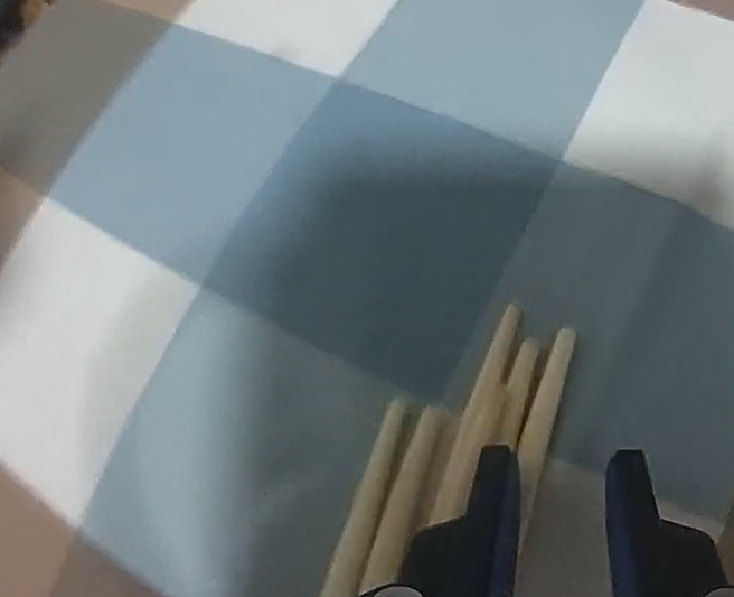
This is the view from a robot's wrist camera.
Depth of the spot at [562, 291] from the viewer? 13.0 cm.
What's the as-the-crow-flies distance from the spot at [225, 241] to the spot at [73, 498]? Close to 6.6 cm.
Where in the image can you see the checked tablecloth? [327, 141]
